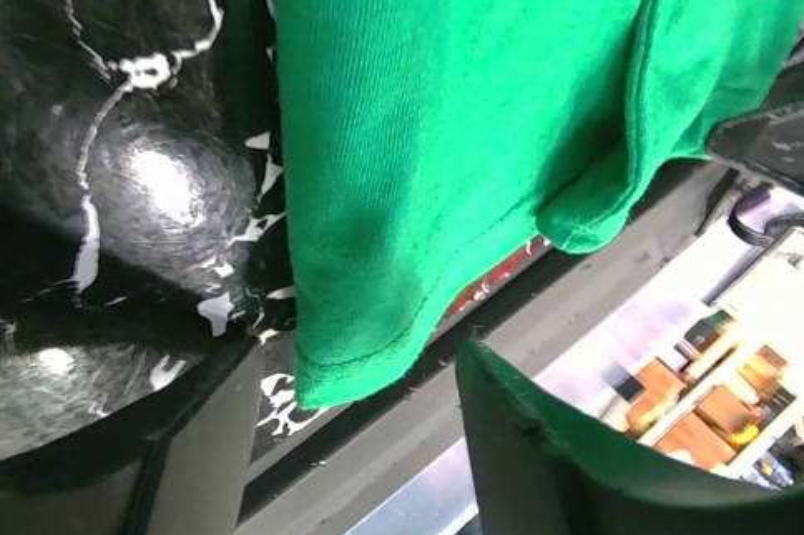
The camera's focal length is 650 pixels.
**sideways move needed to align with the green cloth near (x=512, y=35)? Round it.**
3 centimetres to the right

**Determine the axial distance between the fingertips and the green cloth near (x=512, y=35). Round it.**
3 centimetres

